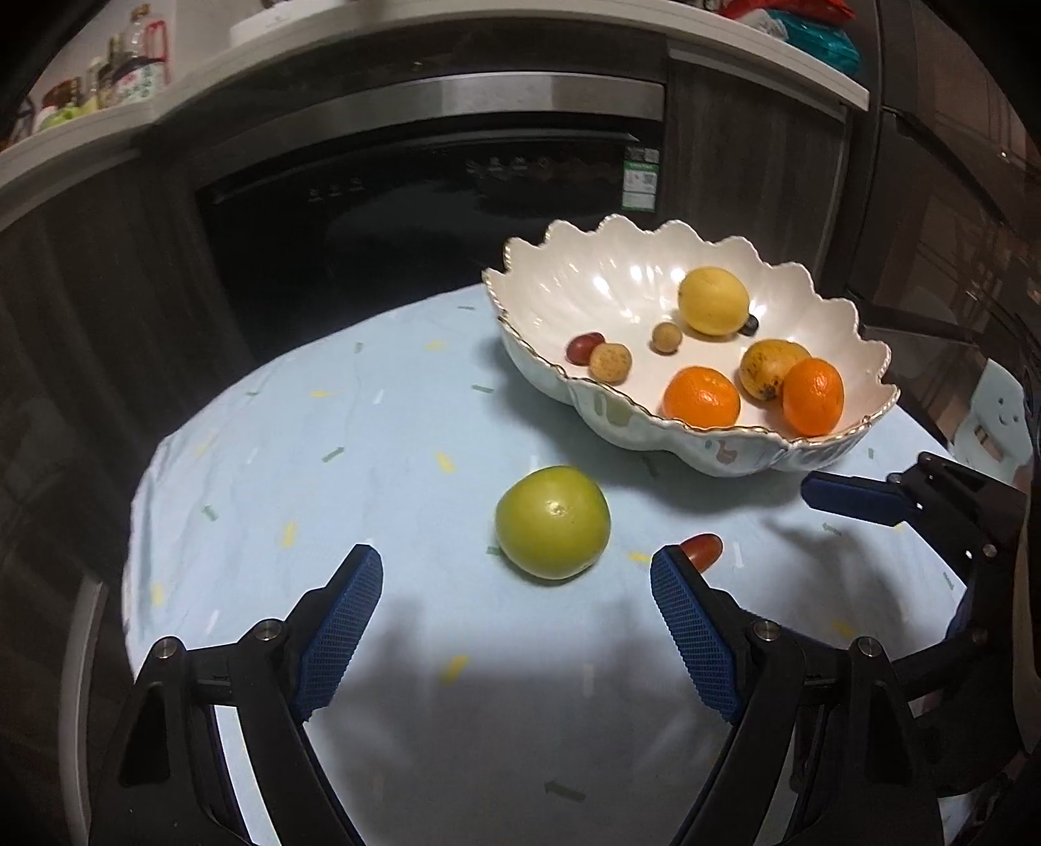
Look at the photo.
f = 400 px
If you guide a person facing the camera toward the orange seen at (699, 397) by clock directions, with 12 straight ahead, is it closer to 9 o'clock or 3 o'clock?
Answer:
9 o'clock
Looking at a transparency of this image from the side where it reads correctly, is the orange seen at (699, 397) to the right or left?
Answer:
right
